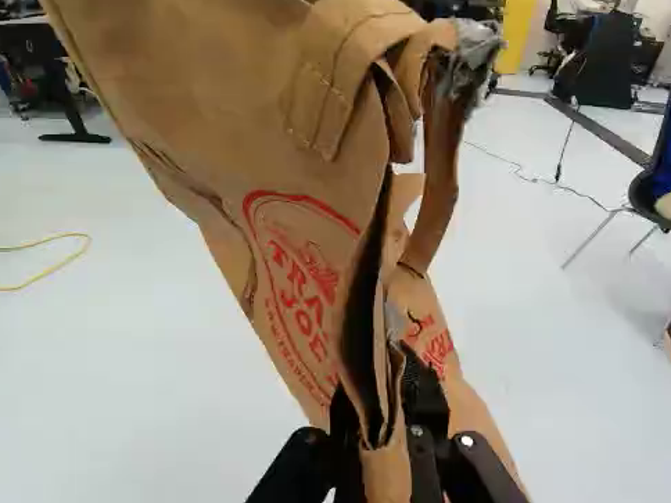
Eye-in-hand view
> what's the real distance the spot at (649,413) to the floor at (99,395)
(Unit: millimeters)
1827
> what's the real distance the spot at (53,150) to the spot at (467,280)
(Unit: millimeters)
3212
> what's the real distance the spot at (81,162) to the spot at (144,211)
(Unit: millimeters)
1013
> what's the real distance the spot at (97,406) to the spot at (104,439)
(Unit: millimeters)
128
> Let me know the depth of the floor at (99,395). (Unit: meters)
1.122
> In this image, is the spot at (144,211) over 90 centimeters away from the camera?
Yes.
